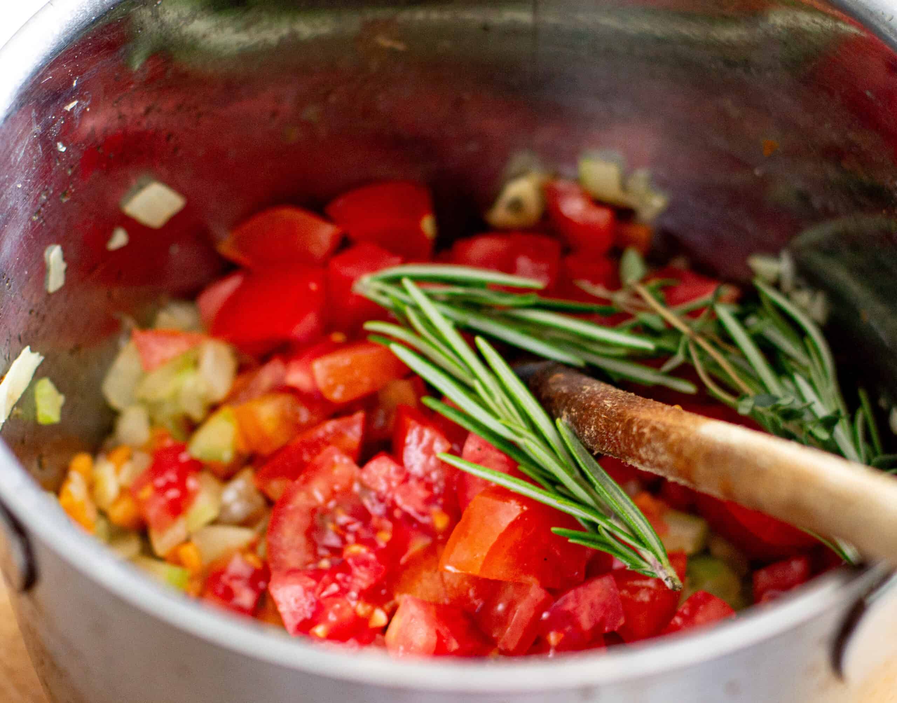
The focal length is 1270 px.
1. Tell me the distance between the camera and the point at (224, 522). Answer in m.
0.314 m
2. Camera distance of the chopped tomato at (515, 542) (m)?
0.265 m
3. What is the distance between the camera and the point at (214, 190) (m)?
0.331 m
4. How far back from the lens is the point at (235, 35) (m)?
0.298 m
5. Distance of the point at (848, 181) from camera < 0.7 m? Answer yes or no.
yes
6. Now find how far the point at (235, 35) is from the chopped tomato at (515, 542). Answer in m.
0.134 m
